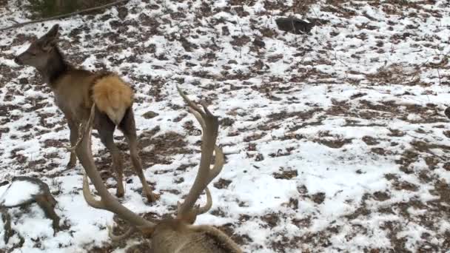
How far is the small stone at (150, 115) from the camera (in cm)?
818.0
